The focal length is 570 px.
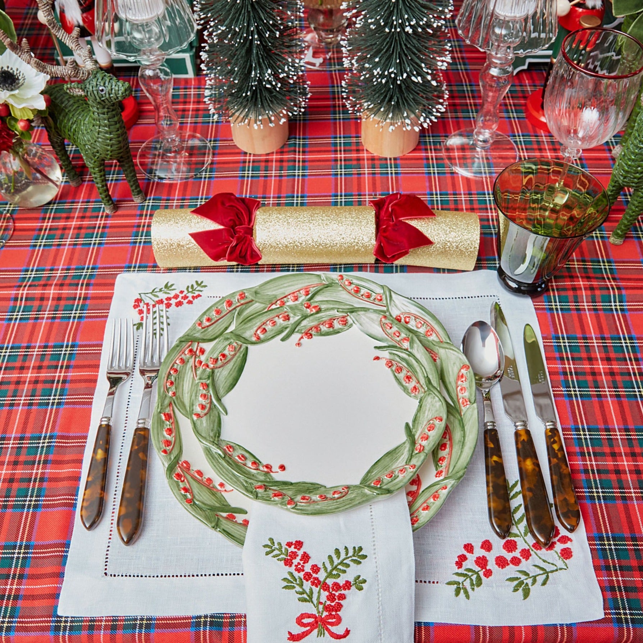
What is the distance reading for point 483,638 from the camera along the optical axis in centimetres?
55

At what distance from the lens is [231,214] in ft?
2.55

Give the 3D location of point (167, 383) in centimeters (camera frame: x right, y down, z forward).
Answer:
(-17, 7, 62)

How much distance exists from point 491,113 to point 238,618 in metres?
0.81

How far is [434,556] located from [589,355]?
0.34 meters

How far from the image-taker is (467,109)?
3.32ft

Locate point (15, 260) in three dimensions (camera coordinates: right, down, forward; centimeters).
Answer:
(-44, -9, 83)

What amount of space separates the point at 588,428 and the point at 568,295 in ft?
0.64

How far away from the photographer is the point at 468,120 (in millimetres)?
997

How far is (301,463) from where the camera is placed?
0.58 metres

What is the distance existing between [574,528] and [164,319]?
0.52 metres

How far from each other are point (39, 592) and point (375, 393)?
39 centimetres

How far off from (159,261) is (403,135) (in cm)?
43

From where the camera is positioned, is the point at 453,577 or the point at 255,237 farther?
the point at 255,237

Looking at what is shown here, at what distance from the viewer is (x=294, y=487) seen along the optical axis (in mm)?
554

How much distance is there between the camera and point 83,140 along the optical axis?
31.1 inches

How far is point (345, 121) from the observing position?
1000 mm

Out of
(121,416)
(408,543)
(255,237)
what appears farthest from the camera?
(255,237)

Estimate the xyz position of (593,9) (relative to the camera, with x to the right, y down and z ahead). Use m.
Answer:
(0.44, -0.51, 0.93)

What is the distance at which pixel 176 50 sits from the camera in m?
0.83

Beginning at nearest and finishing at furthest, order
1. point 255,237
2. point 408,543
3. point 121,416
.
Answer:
point 408,543
point 121,416
point 255,237

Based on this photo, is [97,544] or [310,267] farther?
[310,267]

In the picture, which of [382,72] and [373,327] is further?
[382,72]
